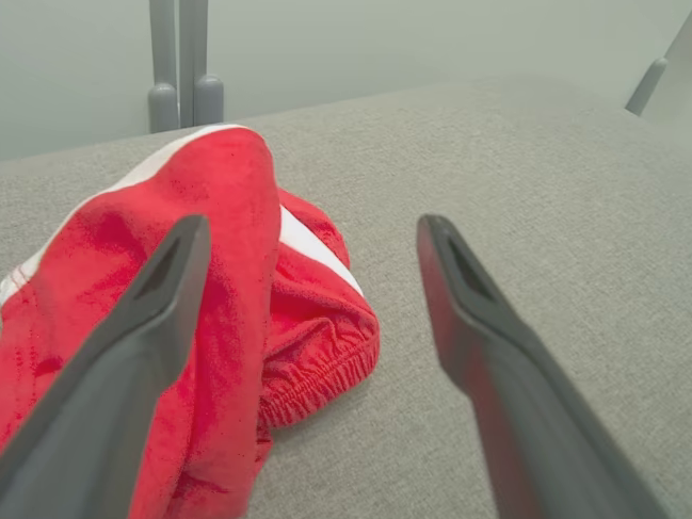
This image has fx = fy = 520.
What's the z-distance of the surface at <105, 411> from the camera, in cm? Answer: 6.6 cm
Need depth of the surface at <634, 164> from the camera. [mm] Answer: 498 mm
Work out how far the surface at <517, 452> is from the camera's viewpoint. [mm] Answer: 70 mm
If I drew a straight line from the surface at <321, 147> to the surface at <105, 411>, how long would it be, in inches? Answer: 14.7 in
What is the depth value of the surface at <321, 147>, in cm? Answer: 42.2 cm
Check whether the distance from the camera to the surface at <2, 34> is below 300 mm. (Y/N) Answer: N
